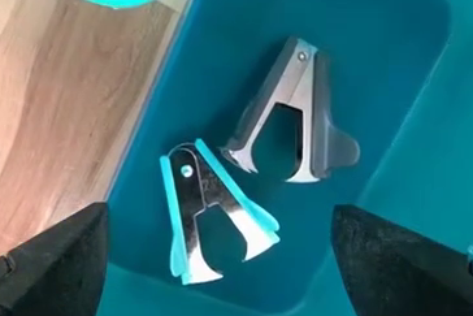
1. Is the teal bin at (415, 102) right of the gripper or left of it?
right
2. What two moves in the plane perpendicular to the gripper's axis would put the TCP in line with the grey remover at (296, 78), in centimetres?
3.4 to the right, then 2.8 up
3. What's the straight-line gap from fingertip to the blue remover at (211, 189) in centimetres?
6.1
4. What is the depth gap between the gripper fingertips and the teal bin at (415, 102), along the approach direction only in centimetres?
9.2
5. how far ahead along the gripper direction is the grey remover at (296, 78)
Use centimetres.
6.8
